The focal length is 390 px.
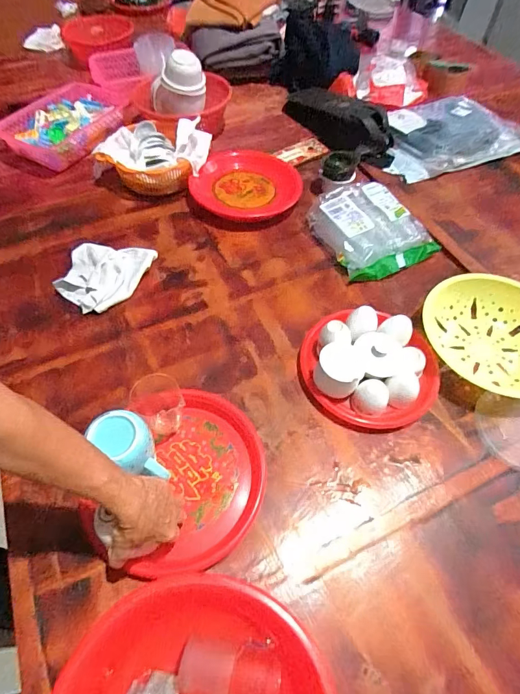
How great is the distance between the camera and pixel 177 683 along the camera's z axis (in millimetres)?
432

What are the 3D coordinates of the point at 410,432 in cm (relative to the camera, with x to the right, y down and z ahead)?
(23.7, 13.4, 61.8)

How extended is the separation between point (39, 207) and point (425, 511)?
1.029 metres

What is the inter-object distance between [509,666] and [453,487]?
20.5cm

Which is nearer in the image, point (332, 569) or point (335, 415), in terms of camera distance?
point (332, 569)

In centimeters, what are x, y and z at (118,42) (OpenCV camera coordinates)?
(-46.6, -100.2, 129.2)

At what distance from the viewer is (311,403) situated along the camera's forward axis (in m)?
0.641

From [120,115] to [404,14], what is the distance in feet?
4.779

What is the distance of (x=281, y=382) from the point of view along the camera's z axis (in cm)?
66.8

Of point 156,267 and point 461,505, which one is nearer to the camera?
point 461,505

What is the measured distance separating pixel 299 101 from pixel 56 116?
26.11 inches

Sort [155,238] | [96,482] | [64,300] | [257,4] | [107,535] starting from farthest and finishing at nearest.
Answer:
1. [257,4]
2. [155,238]
3. [64,300]
4. [107,535]
5. [96,482]

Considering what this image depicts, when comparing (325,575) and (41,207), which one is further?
(41,207)

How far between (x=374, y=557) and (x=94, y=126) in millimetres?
1169

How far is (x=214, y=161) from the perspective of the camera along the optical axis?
968 mm

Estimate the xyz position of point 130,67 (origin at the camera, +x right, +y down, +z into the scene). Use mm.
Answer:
(-406, -877, 1233)

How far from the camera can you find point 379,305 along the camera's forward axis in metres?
0.778

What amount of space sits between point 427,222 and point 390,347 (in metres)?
0.407

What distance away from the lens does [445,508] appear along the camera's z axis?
563 mm

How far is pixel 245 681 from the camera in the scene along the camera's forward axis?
425 mm

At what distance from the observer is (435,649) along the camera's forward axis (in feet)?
1.544

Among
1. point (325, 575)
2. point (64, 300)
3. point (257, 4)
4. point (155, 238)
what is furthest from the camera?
point (257, 4)

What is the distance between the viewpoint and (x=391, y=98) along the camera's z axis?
1090mm
